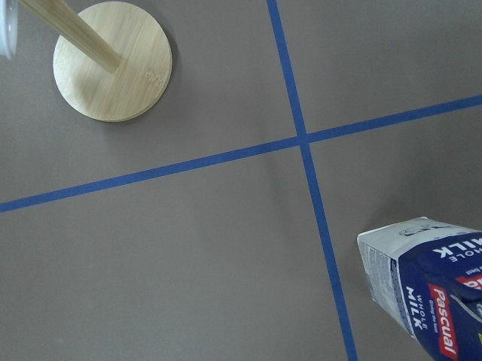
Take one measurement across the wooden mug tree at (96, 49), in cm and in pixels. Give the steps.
Actual size ≈ 12.1 cm
Opposite edges: (54, 69), (156, 22)
Size in the image = sqrt((156 - 54)^2 + (69 - 22)^2) = 112 px
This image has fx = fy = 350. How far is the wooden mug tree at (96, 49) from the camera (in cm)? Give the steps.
Depth = focal length * actual size / size in the image = 350 * 12.1 / 112 = 37.8 cm
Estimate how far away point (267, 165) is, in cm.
37.2
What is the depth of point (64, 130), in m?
0.385
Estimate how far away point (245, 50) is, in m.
0.376
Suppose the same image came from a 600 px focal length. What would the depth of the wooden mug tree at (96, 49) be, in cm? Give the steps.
Depth = focal length * actual size / size in the image = 600 * 12.1 / 112 = 64.8 cm
